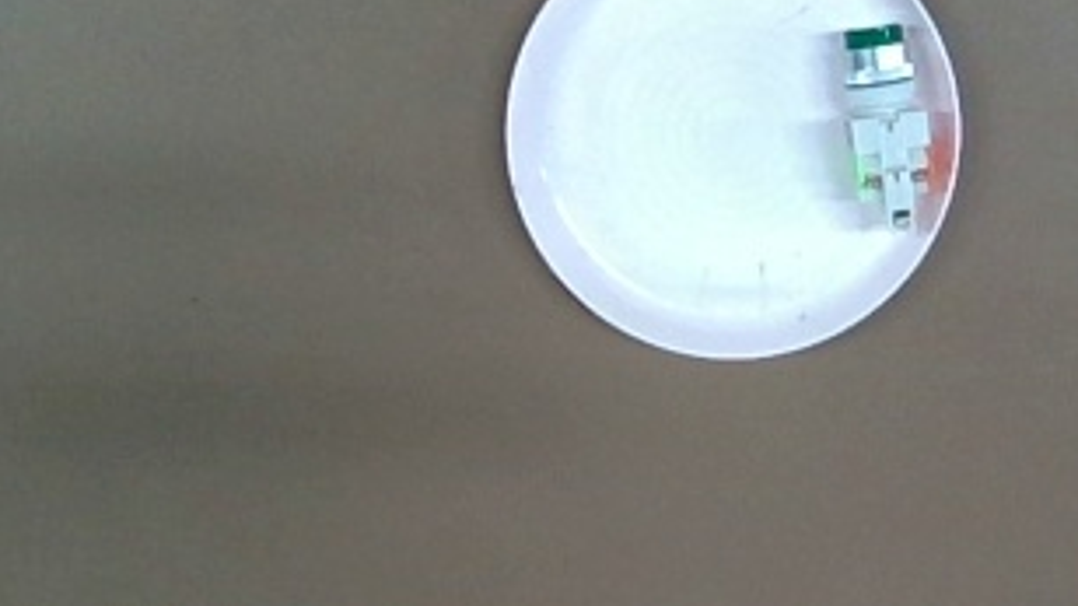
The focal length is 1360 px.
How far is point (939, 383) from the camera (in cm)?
59.3
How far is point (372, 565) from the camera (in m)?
0.606
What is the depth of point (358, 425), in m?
0.592
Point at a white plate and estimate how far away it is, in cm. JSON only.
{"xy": [691, 204], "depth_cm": 57.2}
